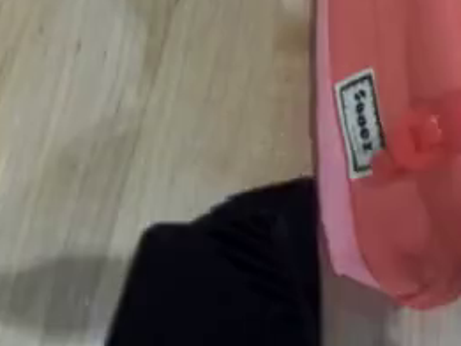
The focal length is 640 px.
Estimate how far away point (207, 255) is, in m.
0.134
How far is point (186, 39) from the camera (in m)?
0.275
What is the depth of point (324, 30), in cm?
25.6
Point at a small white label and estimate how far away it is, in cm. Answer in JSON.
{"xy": [357, 97], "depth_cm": 23.2}
